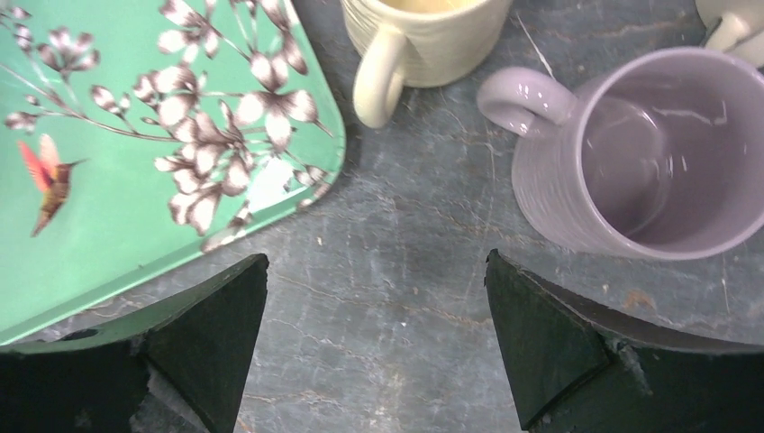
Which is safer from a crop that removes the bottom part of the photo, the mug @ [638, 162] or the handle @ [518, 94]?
The handle.
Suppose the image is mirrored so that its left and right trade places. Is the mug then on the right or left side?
Left.
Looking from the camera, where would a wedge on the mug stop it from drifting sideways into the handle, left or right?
Left.
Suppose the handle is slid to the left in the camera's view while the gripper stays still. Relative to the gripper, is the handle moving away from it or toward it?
Toward it.
